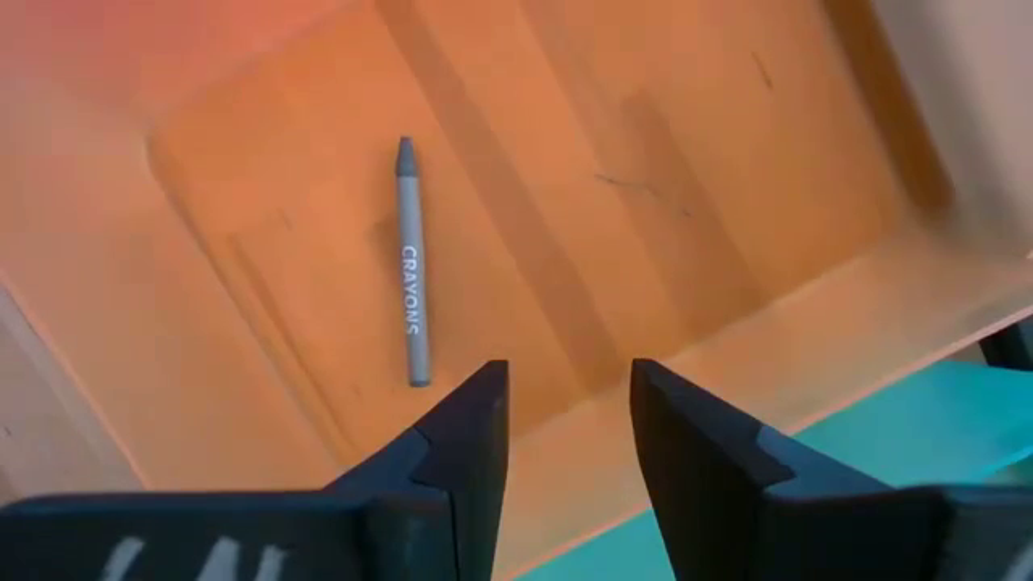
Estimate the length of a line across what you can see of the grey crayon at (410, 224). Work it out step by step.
True size ≈ 8.9 cm
Endpoints: (406, 137), (418, 386)
Size in pixels = √((418 − 406)² + (386 − 137)²) = 249 px
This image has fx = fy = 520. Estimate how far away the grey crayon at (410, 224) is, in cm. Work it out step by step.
Depth = focal length × true size / size in pixels = 520 × 8.9 / 249 = 18.6 cm
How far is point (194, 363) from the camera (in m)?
0.198
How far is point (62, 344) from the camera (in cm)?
19.6
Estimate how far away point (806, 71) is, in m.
0.186
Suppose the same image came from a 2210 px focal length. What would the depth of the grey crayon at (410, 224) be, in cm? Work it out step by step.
Depth = focal length × true size / size in pixels = 2210 × 8.9 / 249 = 79.0 cm
